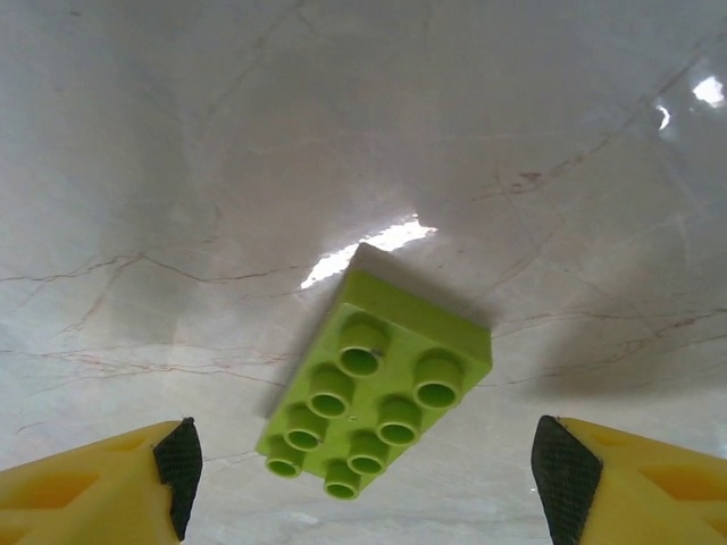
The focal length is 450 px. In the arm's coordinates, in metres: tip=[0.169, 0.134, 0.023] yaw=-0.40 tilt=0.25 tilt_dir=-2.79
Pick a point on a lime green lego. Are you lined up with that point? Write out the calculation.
Lime green lego: pixel (392, 360)
Spot straight below the gripper: (369, 423)
Gap right in the image ~ 0.005 m
Gap up in the image ~ 0.017 m
Image right, in the arm's axes = (cos(yaw), sin(yaw)) = (cos(-0.40), sin(-0.40)) = (0.921, -0.389)
Image up, in the arm's axes = (-sin(yaw), cos(yaw)) = (0.389, 0.921)
Move = gap right * image right + gap up * image up = 0.005 * (0.921, -0.389) + 0.017 * (0.389, 0.921) = (0.011, 0.014) m
Goal = tip + move = (0.169, 0.134) + (0.011, 0.014) = (0.180, 0.148) m
Length of the move = sqrt(0.011**2 + 0.014**2) = 0.018 m
Lined up (within 0.02 m)? 0.018 < 0.02, so yes
